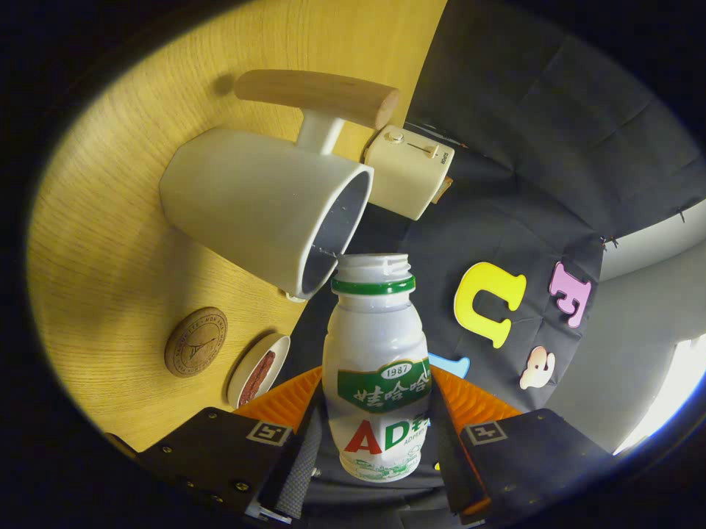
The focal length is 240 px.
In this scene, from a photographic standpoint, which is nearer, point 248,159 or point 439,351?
point 248,159

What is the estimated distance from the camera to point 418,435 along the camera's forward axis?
0.317ft

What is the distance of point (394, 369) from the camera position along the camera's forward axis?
0.090 meters

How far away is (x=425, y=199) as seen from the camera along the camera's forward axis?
434 millimetres

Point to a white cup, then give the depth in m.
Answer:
(265, 202), 0.074 m

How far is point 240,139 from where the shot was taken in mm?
87

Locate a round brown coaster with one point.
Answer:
(195, 342)

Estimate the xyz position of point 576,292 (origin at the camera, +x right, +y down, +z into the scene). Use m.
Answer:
(0.948, 0.128, 0.690)

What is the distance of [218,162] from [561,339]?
115.6 cm

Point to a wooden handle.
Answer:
[316, 95]

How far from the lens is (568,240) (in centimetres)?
71.4

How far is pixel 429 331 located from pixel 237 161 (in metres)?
0.741

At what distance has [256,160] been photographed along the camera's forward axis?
0.079m

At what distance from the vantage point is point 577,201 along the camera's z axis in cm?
63.3

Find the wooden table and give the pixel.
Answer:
(110, 242)

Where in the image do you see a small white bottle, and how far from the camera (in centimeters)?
(376,367), 9.0 centimeters

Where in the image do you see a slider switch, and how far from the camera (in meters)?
(431, 151), 0.361 meters

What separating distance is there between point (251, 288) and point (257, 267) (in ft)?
0.651

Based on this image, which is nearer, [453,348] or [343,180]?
[343,180]

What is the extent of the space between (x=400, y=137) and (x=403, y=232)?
410 millimetres

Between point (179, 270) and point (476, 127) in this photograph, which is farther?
point (476, 127)

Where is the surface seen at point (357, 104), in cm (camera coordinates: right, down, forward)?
(0.0, -5.5, 5.7)

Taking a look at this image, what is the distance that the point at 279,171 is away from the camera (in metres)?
0.077
